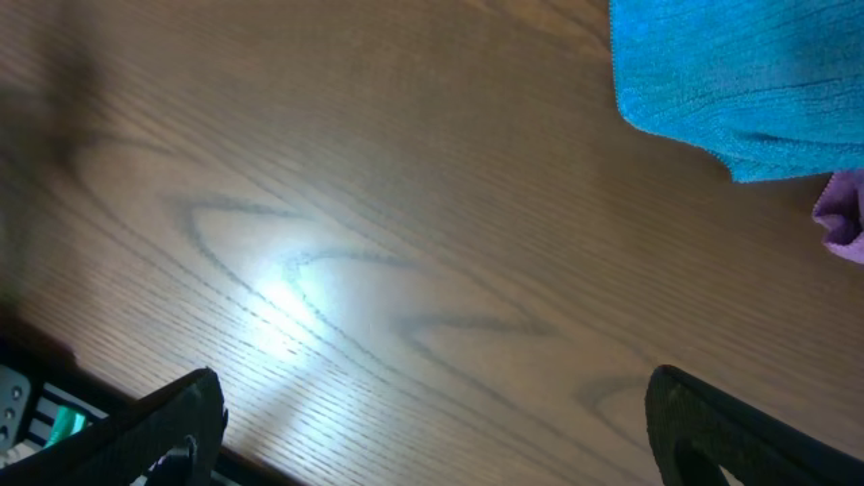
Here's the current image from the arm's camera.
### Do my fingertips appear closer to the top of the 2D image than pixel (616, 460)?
yes

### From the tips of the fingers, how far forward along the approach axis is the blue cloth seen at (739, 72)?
19.4 cm

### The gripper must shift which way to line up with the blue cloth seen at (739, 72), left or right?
right

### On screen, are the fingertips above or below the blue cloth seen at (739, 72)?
below

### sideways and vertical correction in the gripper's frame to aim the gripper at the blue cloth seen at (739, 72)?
right by 17.6 cm, then up by 5.6 cm

